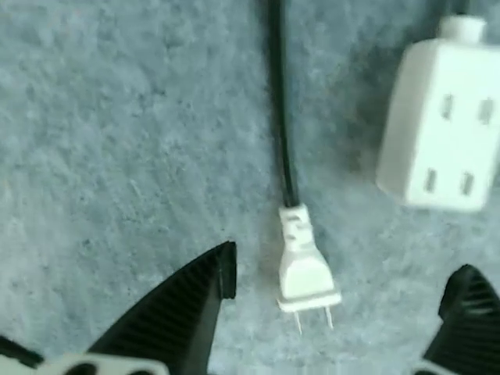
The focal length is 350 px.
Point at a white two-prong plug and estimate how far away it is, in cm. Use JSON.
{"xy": [304, 273], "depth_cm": 12.8}
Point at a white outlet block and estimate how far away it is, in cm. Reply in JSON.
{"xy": [444, 124], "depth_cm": 10.2}
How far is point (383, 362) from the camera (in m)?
0.16
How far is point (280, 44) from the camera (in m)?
0.11
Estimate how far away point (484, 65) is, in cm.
9.8
